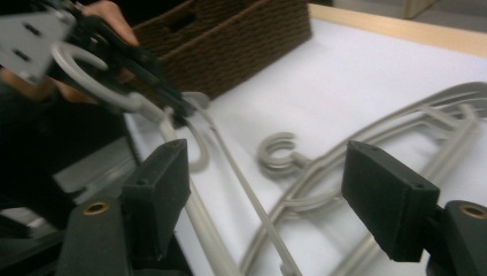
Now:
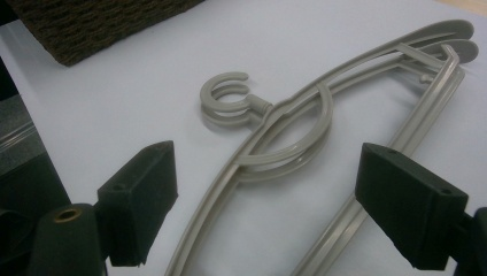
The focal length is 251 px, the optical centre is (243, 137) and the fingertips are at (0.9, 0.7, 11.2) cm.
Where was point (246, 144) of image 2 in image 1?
[290, 190]
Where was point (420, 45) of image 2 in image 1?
[443, 103]
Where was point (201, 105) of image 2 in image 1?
[258, 158]
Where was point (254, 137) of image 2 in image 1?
[296, 184]
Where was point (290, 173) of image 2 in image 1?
[325, 212]
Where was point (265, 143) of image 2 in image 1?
[305, 189]
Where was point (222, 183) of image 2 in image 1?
[272, 219]
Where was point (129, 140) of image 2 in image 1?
[207, 185]
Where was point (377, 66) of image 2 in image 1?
[402, 123]
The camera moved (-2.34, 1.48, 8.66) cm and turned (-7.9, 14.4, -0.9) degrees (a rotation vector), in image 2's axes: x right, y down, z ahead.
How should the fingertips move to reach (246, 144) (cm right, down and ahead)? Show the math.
Same point in image 1: (290, 190)
Lens distortion: small
Corrected for the turn = (290, 190) rotated by (7.9, -14.4, 0.9) degrees = (225, 154)
Disparity in x = 225 - 246 = -21 px
Pixels from centre = 225 - 243 = -18 px
Depth = (focal length * move right - pixels from centre * move ahead) / disparity = (251 * (-2.34) - (-18) * 8.66) / (-21) = (-587.34 - (-155.88)) / (-21) = -431.46 / (-21) = 20.5 cm
Right of the camera = (x - centre x) * depth / focal length = (246 - 243) * 20.5 / 251 = 0.2 cm
Down from the camera = (y - centre y) * depth / focal length = (144 - 137) * 20.5 / 251 = 0.6 cm
From the fingertips = (right, down, depth) - fingertips = (0.2, 0.6, 20.5) - (0.9, 0.7, 11.2) = (-0.7, -0.1, 9.3) cm
Would the fingertips close on that exact spot? no
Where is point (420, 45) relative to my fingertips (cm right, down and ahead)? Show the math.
Same point in image 1: (443, 103)
Lens distortion: small
Corrected for the turn = (443, 103) rotated by (7.9, -14.4, 0.9) degrees = (360, 77)
Disparity in x = 360 - 420 = -60 px
Pixels from centre = 360 - 243 = 117 px
Depth = (focal length * move right - pixels from centre * move ahead) / disparity = (251 * (-2.34) - 117 * 8.66) / (-60) = (-587.34 - 1013.22) / (-60) = -1600.56 / (-60) = 26.7 cm
Right of the camera ≈ 19.2 cm
Down from the camera ≈ -10.0 cm
From the fingertips = (right, down, depth) - fingertips = (19.2, -10.0, 26.7) - (0.9, 0.7, 11.2) = (18.3, -10.7, 15.5) cm
Would the fingertips close on that exact spot? no
